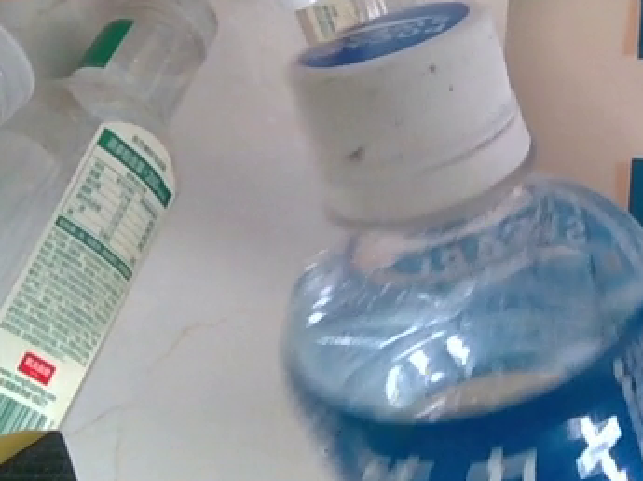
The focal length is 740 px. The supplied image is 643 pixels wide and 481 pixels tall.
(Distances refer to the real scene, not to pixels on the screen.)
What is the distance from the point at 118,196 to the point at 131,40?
7.2 centimetres

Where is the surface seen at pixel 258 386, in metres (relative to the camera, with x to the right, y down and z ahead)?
(-0.035, 0.084, 0.437)

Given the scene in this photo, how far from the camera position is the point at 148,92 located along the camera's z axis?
0.289m

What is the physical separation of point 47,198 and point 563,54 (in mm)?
678

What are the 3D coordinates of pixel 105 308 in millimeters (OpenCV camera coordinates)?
(-71, 22, 259)

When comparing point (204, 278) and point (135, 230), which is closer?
point (135, 230)

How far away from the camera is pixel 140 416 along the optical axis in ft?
1.194

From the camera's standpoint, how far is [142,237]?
27.3cm

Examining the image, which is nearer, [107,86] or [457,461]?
[457,461]

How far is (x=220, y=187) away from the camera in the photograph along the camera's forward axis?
40.0 centimetres

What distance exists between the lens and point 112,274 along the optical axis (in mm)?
260

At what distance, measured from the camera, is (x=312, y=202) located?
1.549ft

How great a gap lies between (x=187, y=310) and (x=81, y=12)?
151mm

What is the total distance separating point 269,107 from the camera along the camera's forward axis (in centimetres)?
43.0

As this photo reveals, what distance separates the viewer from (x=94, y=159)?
255 mm

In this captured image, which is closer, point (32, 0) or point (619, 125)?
point (32, 0)

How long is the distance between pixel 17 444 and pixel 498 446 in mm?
73

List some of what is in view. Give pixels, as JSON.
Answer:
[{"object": "white cap", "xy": [409, 109]}]
